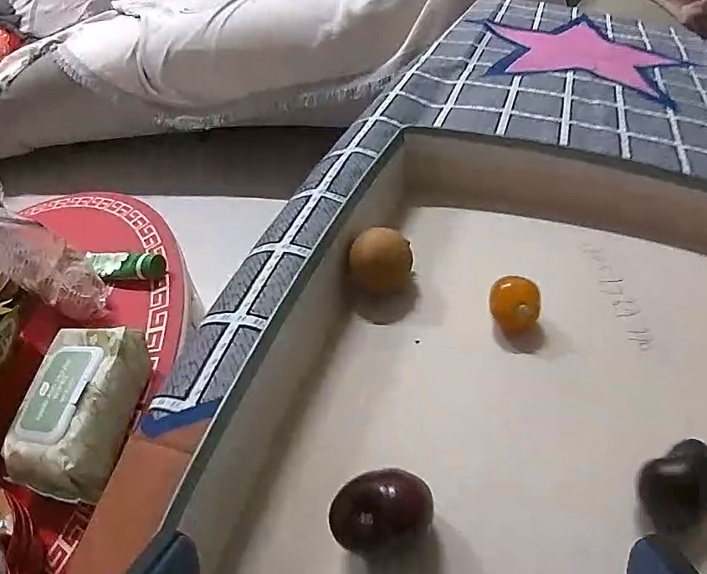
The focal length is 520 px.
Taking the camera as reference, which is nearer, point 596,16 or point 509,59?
point 509,59

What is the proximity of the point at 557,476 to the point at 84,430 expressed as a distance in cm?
35.5

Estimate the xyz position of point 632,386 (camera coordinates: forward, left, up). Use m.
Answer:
(0.161, -0.098, -0.032)

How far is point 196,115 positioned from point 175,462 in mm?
1243

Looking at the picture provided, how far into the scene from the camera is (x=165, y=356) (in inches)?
18.41

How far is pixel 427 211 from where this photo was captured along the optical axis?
24.6cm

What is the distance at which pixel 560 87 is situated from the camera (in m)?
0.346

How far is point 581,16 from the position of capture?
490 millimetres

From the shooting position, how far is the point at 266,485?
0.500 feet

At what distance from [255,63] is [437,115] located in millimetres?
888

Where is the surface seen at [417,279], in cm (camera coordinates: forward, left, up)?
(21.2, -2.6, 0.3)

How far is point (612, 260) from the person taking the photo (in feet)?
0.675

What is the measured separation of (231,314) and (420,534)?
116 millimetres

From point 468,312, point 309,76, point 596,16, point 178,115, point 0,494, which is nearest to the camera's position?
point 468,312

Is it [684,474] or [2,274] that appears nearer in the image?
[684,474]

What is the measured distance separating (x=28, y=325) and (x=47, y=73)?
124.6 centimetres

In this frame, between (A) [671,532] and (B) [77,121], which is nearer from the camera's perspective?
(A) [671,532]

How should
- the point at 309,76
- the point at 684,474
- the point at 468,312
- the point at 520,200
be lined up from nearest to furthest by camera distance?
the point at 684,474 → the point at 468,312 → the point at 520,200 → the point at 309,76

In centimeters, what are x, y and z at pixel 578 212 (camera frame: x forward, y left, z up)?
(22.6, -10.4, 3.9)

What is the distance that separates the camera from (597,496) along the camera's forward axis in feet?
0.442

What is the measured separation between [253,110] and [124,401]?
0.929m

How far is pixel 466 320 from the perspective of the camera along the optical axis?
19.3cm

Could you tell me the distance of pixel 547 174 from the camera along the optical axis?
225mm
